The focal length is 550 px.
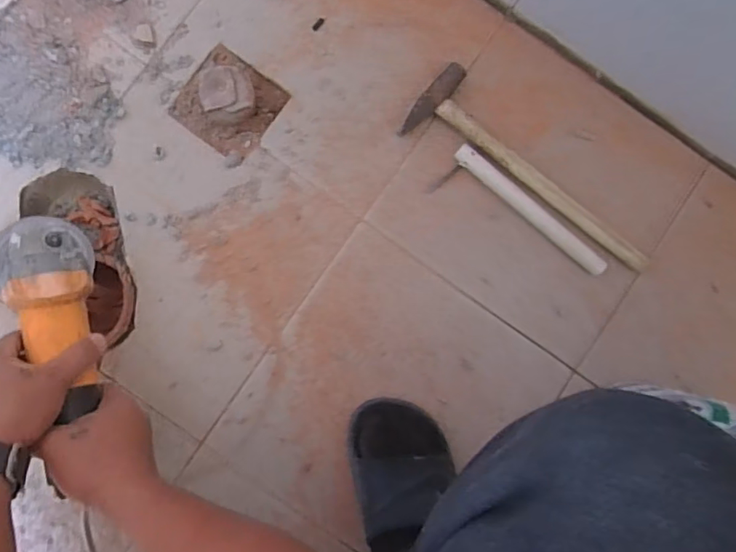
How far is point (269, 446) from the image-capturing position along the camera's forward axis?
605 millimetres

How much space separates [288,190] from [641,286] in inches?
16.65

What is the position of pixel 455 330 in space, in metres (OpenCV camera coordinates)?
(0.099, 0.061, 0.630)

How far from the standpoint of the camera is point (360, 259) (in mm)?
612

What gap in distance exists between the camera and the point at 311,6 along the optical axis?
0.620 m

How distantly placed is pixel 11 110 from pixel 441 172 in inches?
19.01

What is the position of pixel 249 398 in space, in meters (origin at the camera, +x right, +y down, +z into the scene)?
(-0.131, 0.134, 0.600)

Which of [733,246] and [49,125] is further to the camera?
[733,246]

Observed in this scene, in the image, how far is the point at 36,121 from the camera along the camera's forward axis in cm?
57.9

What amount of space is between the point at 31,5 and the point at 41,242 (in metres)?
0.281

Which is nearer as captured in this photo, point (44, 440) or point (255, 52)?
point (44, 440)

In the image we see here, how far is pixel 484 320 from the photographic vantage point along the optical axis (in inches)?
25.04

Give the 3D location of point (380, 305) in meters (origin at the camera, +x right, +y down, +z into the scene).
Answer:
(0.014, 0.033, 0.615)

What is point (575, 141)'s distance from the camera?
636mm

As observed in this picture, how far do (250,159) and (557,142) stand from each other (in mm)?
360

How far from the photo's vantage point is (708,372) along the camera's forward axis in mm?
641

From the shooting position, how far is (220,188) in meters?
0.601

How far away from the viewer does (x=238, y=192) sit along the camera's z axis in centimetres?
60.5

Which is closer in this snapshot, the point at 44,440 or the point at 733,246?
the point at 44,440

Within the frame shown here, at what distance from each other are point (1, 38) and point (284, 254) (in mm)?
390

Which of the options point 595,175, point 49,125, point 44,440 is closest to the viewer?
point 44,440

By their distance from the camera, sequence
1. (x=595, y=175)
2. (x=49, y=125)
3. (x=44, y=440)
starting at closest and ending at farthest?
1. (x=44, y=440)
2. (x=49, y=125)
3. (x=595, y=175)

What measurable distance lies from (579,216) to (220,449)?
478mm
